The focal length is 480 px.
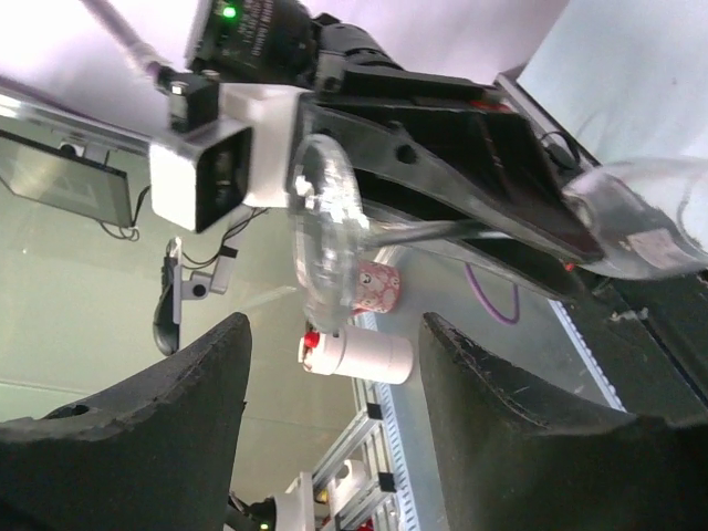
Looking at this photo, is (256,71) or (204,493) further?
(256,71)

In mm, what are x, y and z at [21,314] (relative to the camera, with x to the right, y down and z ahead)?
(-889, 132, 1227)

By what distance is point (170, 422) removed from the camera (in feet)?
0.26

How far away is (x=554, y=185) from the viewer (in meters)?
0.20

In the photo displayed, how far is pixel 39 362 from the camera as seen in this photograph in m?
1.33

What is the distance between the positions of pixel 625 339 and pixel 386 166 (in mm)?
357

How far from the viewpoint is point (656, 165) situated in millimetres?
208

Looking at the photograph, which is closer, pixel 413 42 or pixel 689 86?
pixel 689 86

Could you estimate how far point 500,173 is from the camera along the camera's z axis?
19.8cm

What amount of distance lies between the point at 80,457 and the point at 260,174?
0.592ft

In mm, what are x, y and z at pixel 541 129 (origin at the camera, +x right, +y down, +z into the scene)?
(240, -174, 620)

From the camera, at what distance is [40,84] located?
2.150 feet

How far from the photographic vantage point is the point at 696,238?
7.82 inches

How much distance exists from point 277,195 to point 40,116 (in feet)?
2.05

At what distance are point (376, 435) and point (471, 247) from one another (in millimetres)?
673

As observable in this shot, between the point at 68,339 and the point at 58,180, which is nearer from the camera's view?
the point at 58,180

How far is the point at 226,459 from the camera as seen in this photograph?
0.376 feet
